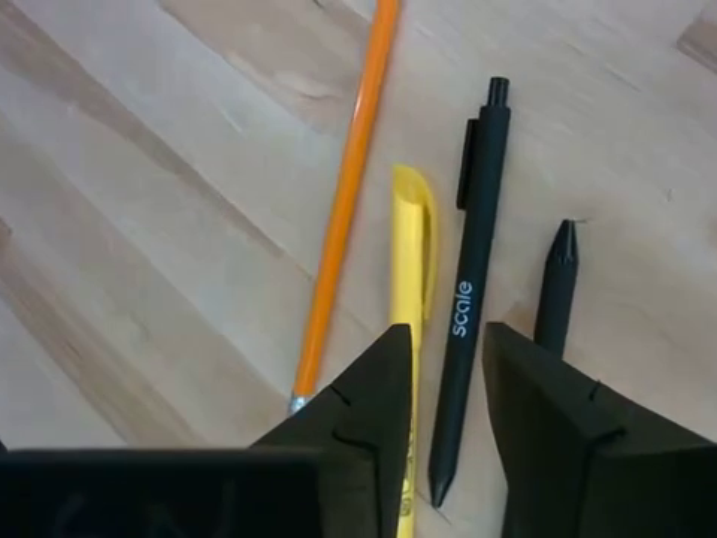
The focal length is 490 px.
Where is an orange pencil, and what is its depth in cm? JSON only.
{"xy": [348, 199], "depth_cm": 17.3}
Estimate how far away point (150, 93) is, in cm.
20.5
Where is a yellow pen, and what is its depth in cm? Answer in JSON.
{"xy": [411, 208], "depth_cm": 16.1}
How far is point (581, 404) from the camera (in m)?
0.07
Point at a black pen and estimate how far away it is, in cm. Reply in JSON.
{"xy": [484, 141], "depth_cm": 15.3}
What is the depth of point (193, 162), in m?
0.20
